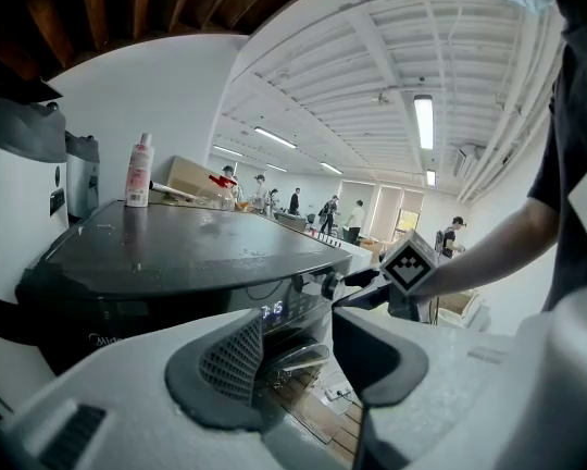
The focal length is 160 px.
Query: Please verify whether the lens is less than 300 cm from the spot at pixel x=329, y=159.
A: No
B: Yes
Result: A
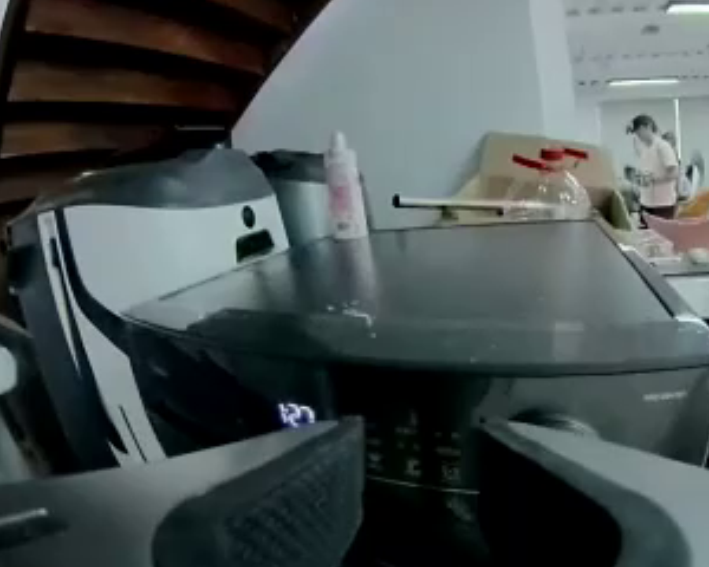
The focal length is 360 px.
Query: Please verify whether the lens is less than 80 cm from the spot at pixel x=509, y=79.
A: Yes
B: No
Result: B
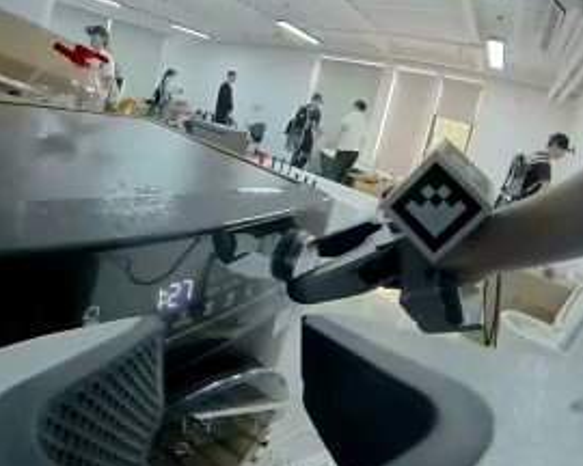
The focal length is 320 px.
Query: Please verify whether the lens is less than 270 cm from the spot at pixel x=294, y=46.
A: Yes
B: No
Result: B
